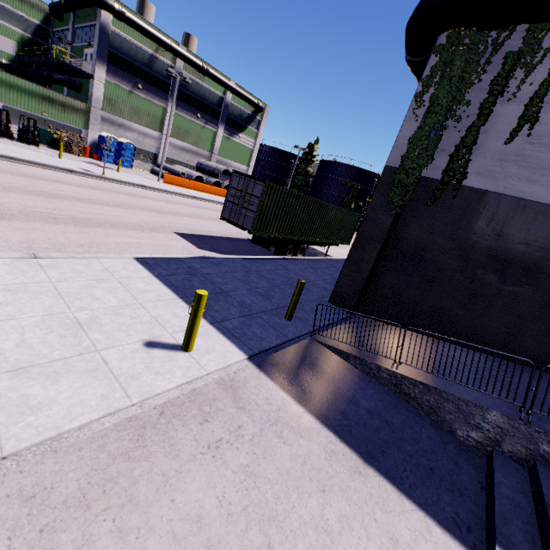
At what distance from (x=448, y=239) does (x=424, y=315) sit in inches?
95.7

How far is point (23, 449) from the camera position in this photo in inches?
111

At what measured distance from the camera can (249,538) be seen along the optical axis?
108 inches

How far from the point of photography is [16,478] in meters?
2.61

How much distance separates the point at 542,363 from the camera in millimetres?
7051

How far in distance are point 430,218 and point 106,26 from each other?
3608 cm

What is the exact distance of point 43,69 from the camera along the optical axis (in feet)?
117

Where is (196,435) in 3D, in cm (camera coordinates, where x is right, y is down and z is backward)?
(-103, 210, -360)

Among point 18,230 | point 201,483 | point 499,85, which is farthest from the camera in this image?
point 18,230

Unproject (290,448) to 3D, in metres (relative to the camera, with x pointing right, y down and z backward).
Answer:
(0.22, 2.44, -3.87)

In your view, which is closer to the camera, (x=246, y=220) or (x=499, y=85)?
(x=499, y=85)

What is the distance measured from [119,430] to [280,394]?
8.15ft

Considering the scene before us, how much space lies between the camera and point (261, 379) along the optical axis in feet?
16.5

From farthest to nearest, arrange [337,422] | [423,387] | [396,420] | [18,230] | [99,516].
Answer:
[18,230] → [423,387] → [396,420] → [337,422] → [99,516]

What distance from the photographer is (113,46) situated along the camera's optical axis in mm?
28156

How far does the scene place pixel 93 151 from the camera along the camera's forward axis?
99.7 feet

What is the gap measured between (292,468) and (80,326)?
4125mm

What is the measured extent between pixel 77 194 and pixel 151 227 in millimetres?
4924

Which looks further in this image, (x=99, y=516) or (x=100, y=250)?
(x=100, y=250)

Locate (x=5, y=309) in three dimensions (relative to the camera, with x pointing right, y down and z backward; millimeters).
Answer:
(-4462, 576, -4555)

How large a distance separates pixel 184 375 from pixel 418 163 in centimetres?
819

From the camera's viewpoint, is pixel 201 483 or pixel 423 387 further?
pixel 423 387

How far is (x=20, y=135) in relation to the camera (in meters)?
24.3
